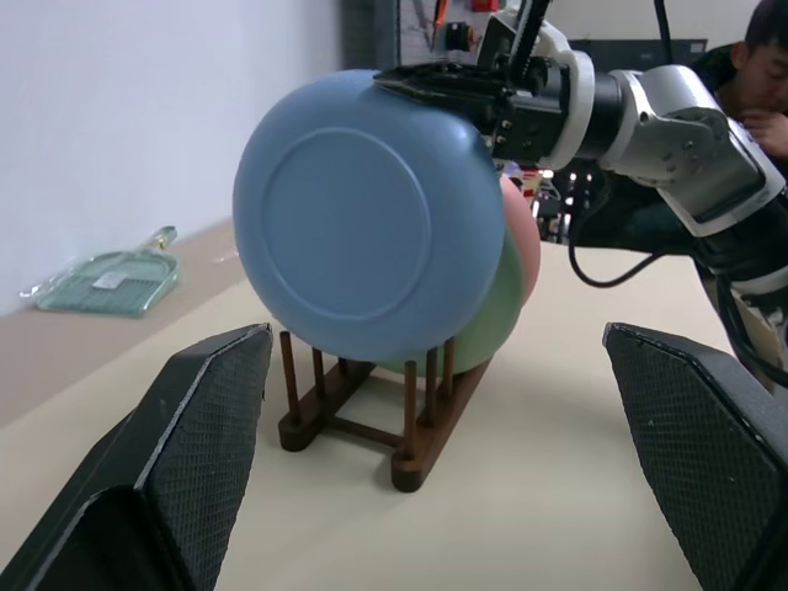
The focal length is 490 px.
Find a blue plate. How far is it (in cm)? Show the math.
Pixel: (367, 202)
Edges: (243, 157), (489, 285)
Size in pixels = √((489 - 243)² + (285 - 157)²) = 277 px
True size ≈ 16.3 cm
Distance = focal length · true size / size in pixels = 490 · 16.3 / 277 = 28.8 cm
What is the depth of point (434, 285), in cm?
26.7
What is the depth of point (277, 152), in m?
0.274
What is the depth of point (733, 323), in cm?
33.3
